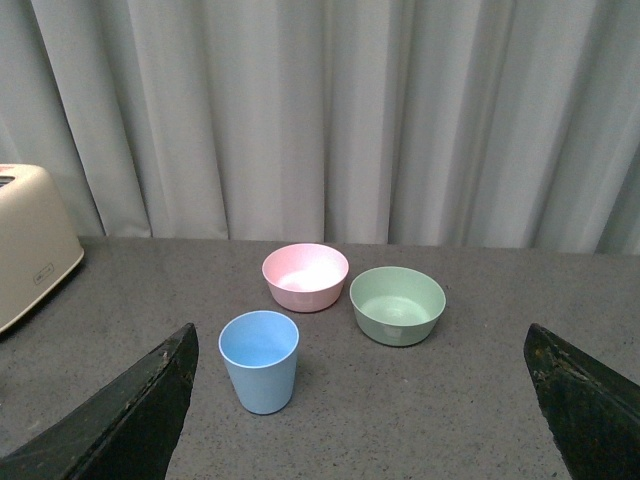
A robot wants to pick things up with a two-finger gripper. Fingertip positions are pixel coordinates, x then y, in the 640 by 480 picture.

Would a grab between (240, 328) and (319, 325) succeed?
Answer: No

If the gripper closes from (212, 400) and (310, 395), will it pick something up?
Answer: No

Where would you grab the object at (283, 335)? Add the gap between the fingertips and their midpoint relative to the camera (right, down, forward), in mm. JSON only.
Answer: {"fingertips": [[215, 364], [305, 351]], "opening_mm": 90, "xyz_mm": [-59, 113, 397]}

